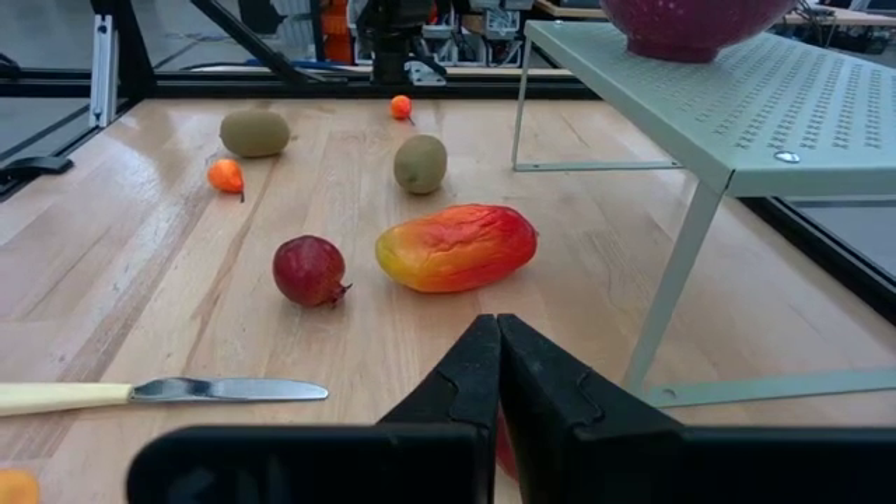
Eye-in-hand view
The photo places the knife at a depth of 0.245 m.
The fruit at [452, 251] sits 0.210 m from the gripper's fingertips.
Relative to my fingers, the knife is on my left.
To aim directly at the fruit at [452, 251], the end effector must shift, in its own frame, down.
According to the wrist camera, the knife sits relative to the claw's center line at 0.105 m down.
